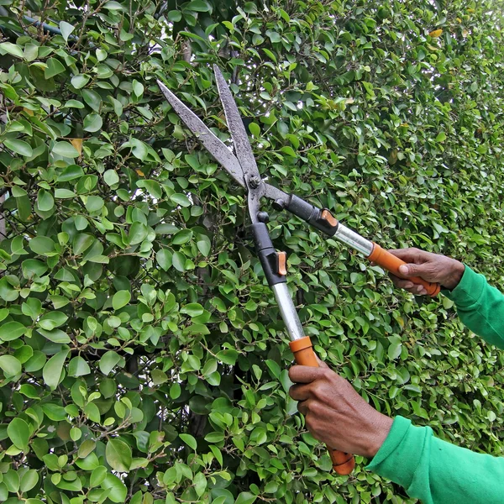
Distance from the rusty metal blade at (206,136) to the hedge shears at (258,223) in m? About 0.155 m.
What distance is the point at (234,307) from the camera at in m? About 1.030 m.
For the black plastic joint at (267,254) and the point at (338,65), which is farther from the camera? The point at (338,65).
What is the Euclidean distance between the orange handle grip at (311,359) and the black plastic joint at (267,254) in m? About 0.166 m.
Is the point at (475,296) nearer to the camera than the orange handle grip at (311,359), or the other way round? The orange handle grip at (311,359).
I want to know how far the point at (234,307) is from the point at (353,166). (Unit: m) About 0.491 m.
